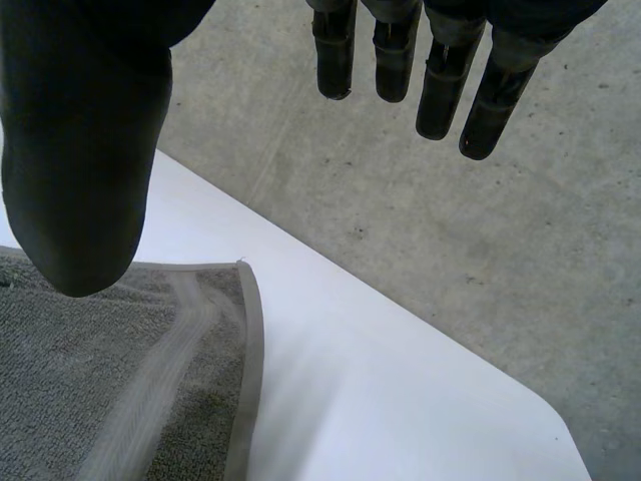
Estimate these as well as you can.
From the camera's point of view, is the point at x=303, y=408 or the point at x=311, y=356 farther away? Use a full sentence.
Between the point at x=311, y=356 and the point at x=303, y=408, the more distant from the lens is the point at x=311, y=356.
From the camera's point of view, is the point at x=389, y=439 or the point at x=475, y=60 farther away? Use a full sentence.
Between the point at x=475, y=60 and the point at x=389, y=439, the more distant from the lens is the point at x=475, y=60.
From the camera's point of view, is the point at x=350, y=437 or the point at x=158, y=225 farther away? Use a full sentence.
Between the point at x=158, y=225 and the point at x=350, y=437, the more distant from the lens is the point at x=158, y=225.
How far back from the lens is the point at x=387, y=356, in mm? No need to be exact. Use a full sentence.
From where the picture was taken, the point at x=387, y=356 is about 535 millimeters away.
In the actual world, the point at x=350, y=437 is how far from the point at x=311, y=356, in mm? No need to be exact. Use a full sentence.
The point at x=350, y=437 and the point at x=311, y=356 sit about 103 millimeters from each other.
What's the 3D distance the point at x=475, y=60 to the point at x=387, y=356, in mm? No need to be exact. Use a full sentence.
Measured point to point, the point at x=475, y=60 and the point at x=387, y=356 are 455 millimeters apart.
